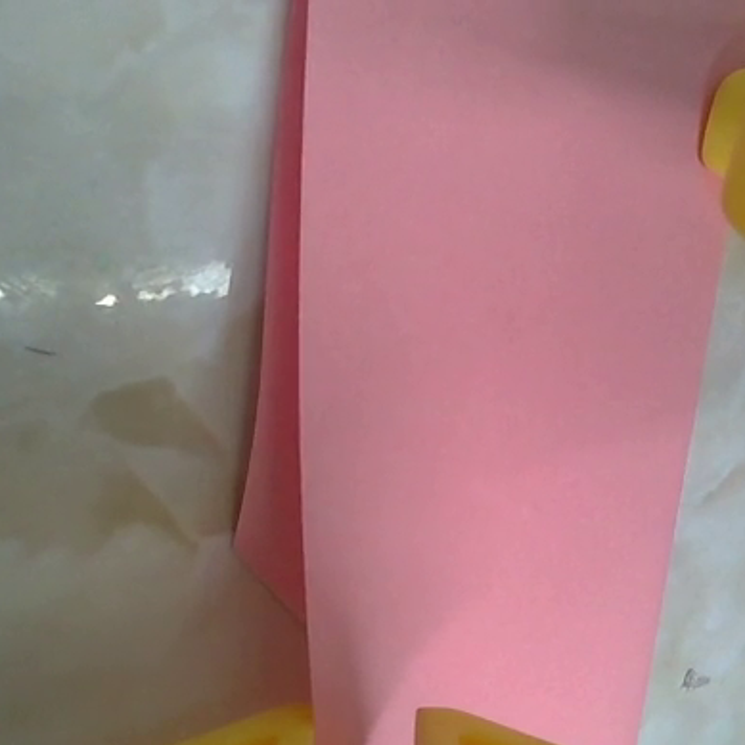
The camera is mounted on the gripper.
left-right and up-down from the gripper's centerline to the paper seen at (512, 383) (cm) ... 2.1 right, then 3.3 up
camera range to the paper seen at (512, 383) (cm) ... 11.3
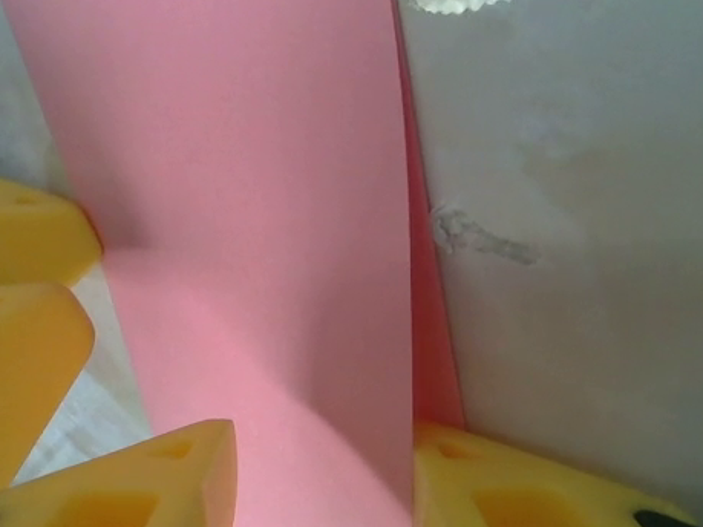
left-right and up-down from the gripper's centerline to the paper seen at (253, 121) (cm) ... 0.9 left, then 4.6 up
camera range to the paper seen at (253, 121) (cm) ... 9.0
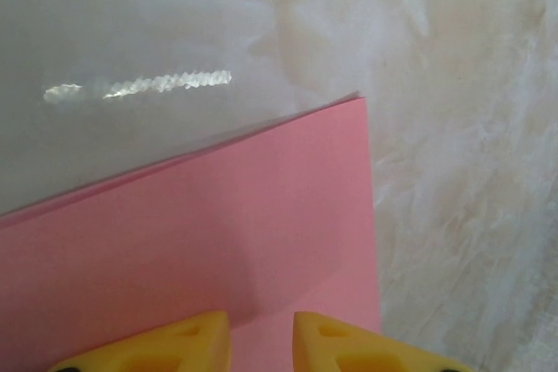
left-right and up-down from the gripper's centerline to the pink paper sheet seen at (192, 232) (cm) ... 1.3 left, then 2.9 up
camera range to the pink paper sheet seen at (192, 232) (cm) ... 7.9
